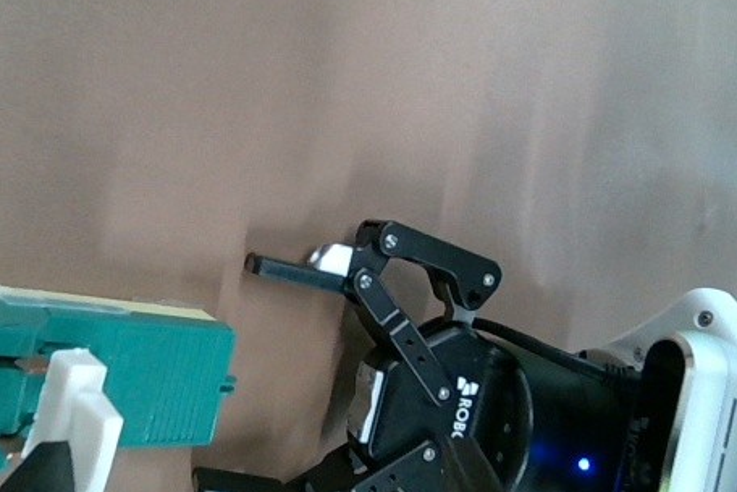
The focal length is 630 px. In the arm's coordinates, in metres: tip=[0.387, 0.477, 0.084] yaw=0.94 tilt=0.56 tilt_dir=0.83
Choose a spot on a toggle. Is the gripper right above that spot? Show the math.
Toggle: pixel (80, 436)
Going straight down, the gripper lands at: (176, 372)
Offset right in the picture ≈ -0.042 m
Offset up in the picture ≈ 0.010 m (measured in the arm's xy plane; from this camera angle, the point appears below the landing spot)
Picture right, in the arm's axes = (cos(yaw), sin(yaw)) = (cos(0.94), sin(0.94)) = (0.590, 0.808)
Picture up, in the arm's axes = (-sin(yaw), cos(yaw)) = (-0.808, 0.590)
Move = offset right × picture right + offset up × picture up = -0.042 × (0.590, 0.808) + 0.010 × (-0.808, 0.590) = (-0.033, -0.028) m
New position = tip + move = (0.387, 0.477) + (-0.033, -0.028) = (0.354, 0.449) m
Length of the move = √((-0.033)² + (-0.028)²) = 0.043 m
Lined up (within 0.02 m)? 0.043 ≥ 0.02, so no
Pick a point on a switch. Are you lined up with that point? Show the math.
Switch: pixel (25, 371)
Going straight down, the gripper lands at: (176, 372)
Offset right in the picture ≈ -0.049 m
Offset up in the picture ≈ 0.018 m
Picture right, in the arm's axes = (cos(yaw), sin(yaw)) = (cos(0.94), sin(0.94)) = (0.590, 0.808)
Picture up, in the arm's axes = (-sin(yaw), cos(yaw)) = (-0.808, 0.590)
Move = offset right × picture right + offset up × picture up = -0.049 × (0.590, 0.808) + 0.018 × (-0.808, 0.590) = (-0.043, -0.029) m
New position = tip + move = (0.387, 0.477) + (-0.043, -0.029) = (0.344, 0.448) m
Length of the move = √((-0.043)² + (-0.029)²) = 0.052 m
Lined up (within 0.02 m)? 0.052 ≥ 0.02, so no
